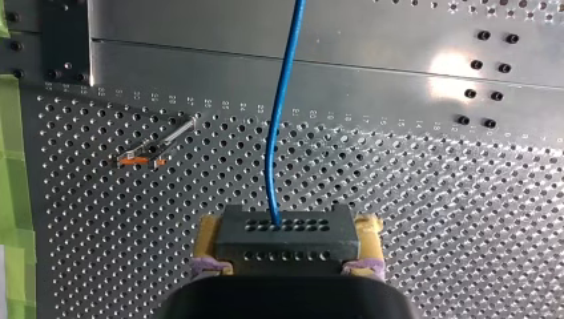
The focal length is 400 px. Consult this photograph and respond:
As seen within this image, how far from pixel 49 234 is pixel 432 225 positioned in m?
0.478

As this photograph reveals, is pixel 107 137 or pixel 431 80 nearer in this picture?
pixel 431 80

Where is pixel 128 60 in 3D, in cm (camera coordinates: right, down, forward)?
(-17.0, -12.1, 44.1)

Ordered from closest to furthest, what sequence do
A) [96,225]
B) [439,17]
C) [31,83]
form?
[439,17] < [31,83] < [96,225]

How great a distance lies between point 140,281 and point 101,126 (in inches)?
8.18

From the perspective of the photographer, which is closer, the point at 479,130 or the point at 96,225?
the point at 479,130

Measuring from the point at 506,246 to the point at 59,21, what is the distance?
1.884 ft

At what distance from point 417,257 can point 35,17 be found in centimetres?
51.6

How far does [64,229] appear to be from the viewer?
505 millimetres

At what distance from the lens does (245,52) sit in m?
0.434

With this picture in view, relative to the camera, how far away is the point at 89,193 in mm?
493

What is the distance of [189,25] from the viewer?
42.8 cm

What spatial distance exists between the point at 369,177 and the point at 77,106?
1.132ft

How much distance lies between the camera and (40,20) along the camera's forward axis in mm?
428

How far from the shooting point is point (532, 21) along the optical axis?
41.6 cm

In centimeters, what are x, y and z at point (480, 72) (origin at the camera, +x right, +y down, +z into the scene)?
(21.2, -10.6, 43.4)

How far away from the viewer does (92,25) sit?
431mm

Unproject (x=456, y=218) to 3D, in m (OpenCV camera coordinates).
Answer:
(0.210, 0.058, 0.486)

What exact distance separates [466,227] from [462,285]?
80 mm

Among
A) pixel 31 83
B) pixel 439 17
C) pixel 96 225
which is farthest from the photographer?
pixel 96 225

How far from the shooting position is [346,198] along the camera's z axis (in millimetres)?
483

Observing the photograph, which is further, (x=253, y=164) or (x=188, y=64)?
(x=253, y=164)

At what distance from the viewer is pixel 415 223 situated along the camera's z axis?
0.490 metres
